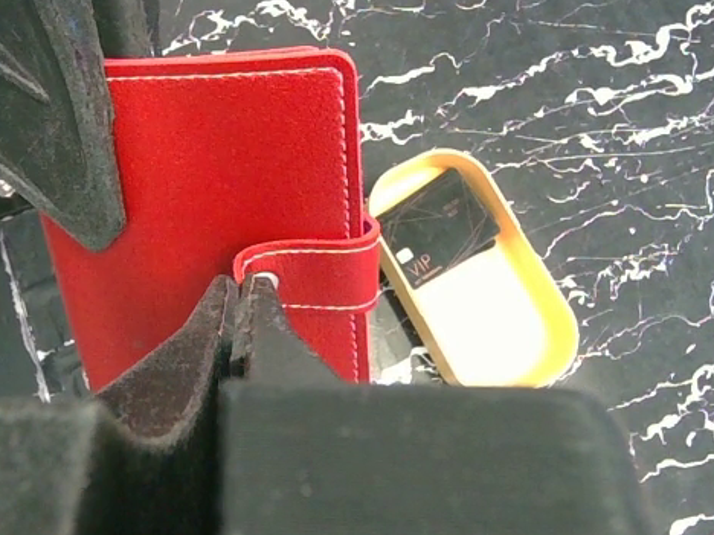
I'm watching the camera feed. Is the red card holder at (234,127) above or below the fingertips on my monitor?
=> The red card holder at (234,127) appears above the fingertips in the image.
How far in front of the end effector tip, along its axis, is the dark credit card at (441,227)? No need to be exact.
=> Around 23 centimeters to go.
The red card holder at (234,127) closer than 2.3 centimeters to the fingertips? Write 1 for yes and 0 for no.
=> 0
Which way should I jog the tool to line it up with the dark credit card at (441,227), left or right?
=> That's right.
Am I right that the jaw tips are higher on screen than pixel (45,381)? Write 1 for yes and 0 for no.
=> 1.
